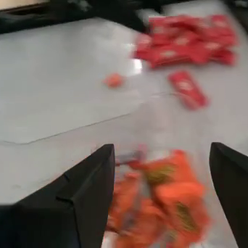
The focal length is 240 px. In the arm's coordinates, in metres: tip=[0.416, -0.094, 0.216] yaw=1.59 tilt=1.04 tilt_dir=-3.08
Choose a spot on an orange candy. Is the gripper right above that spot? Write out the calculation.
Orange candy: at (157, 193)
Spot straight below the gripper: (163, 240)
Gap right in the picture ~ -0.004 m
Gap up in the picture ~ 0.048 m
Picture right, in the arm's axes = (cos(yaw), sin(yaw)) = (cos(1.59), sin(1.59)) = (-0.019, 1.000)
Picture up, in the arm's axes = (-sin(yaw), cos(yaw)) = (-1.000, -0.019)
Move = gap right * picture right + gap up * picture up = -0.004 * (-0.019, 1.000) + 0.048 * (-1.000, -0.019) = (-0.048, -0.005) m
Target = tip + move = (0.416, -0.094) + (-0.048, -0.005) = (0.368, -0.099) m
Distance to move = sqrt((-0.048)**2 + (-0.005)**2) = 0.048 m
Lined up (within 0.02 m)? 0.048 >= 0.02, so no
